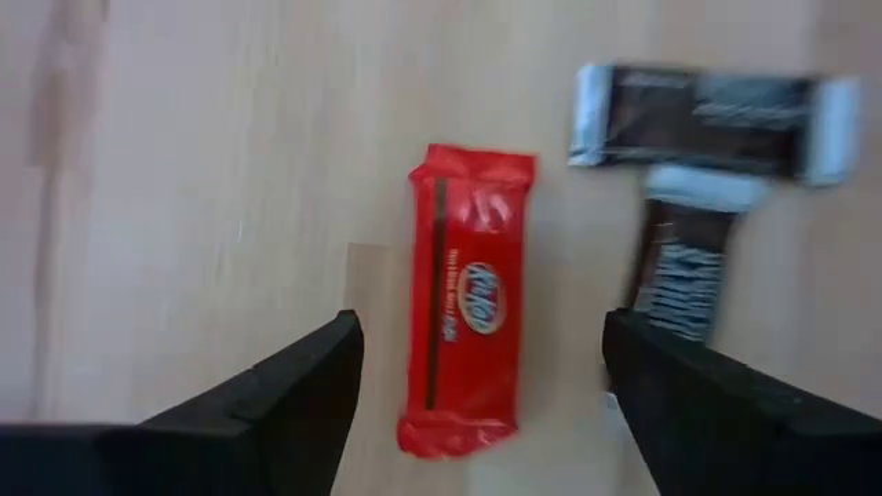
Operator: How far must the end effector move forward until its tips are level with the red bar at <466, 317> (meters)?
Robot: 0.019 meters
